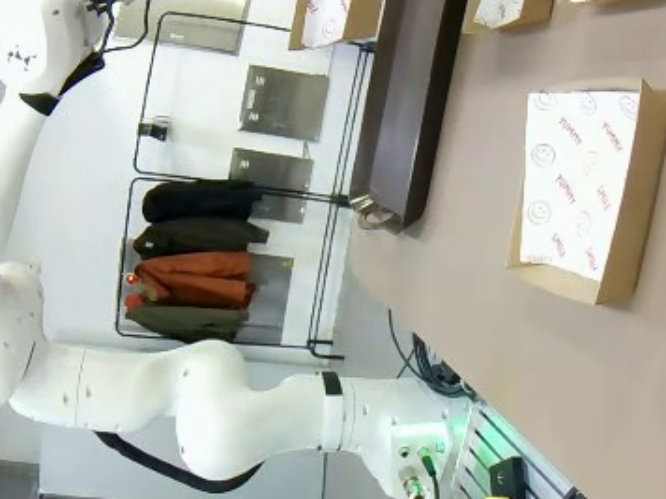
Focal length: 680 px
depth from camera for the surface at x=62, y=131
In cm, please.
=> Around 403.6 centimetres.
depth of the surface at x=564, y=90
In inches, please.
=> Estimated at 19.1 inches.
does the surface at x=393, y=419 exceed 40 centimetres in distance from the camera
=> Yes.
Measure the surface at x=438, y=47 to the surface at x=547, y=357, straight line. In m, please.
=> 0.411 metres
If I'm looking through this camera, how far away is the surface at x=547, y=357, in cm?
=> 49.2 centimetres, roughly.
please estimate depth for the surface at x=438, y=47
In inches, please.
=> 29.6 inches.
